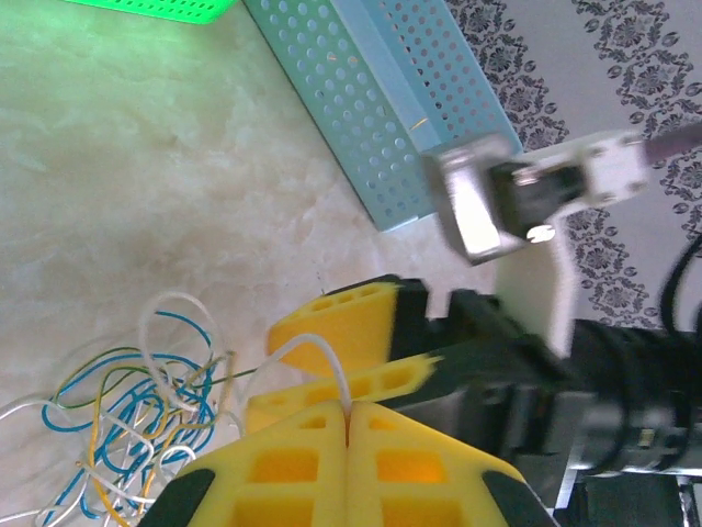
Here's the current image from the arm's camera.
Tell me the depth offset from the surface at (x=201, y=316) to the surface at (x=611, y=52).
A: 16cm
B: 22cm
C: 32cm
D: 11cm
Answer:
B
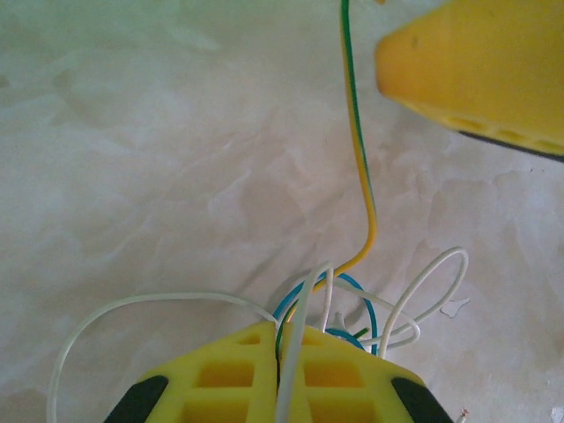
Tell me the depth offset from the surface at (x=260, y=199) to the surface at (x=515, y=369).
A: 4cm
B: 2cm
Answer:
B
